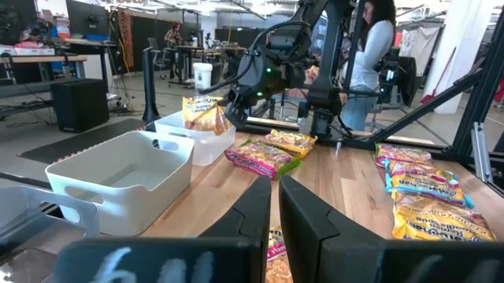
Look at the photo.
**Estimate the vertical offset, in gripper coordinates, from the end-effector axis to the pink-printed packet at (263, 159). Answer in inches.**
6.2 down

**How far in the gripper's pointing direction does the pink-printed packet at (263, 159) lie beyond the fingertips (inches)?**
15.4

